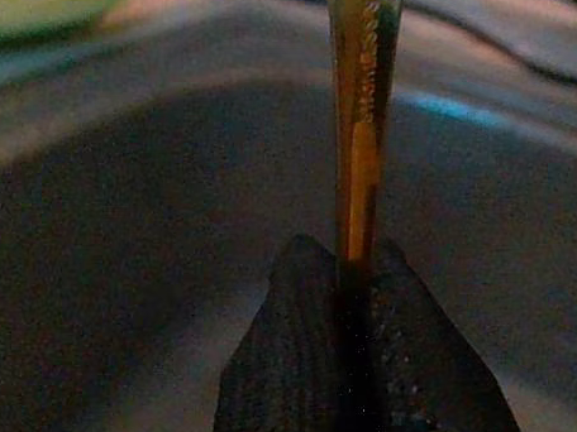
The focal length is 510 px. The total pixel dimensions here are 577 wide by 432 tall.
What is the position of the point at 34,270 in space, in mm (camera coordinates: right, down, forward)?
(-84, 18, 170)

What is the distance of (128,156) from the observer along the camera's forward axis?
19.8 centimetres

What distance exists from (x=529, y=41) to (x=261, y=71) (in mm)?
161

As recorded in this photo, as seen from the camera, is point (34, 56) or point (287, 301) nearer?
point (287, 301)

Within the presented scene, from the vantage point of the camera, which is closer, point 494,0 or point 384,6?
point 384,6

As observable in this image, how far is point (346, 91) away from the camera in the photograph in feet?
0.235

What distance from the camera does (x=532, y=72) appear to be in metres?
0.292

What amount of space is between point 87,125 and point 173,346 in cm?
12.7

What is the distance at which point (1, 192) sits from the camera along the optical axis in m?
0.156

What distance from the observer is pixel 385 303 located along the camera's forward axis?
0.073 metres

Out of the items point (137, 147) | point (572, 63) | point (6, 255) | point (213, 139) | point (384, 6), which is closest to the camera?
point (384, 6)

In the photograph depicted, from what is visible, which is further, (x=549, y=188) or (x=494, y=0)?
(x=494, y=0)

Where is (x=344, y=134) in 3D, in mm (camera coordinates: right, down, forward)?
(8, -12, 73)

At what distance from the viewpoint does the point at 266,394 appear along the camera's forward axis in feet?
0.198

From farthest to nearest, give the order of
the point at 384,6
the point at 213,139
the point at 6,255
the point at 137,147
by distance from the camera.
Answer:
the point at 213,139 > the point at 137,147 > the point at 6,255 > the point at 384,6

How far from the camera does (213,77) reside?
230 millimetres

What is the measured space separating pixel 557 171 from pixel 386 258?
0.198 m

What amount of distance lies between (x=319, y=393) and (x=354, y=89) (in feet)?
0.134

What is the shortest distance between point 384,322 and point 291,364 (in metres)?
0.015

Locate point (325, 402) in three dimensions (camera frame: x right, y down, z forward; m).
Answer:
(0.004, 0.022, 0.060)

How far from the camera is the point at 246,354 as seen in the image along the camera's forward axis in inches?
2.66

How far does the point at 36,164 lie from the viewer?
0.167 metres
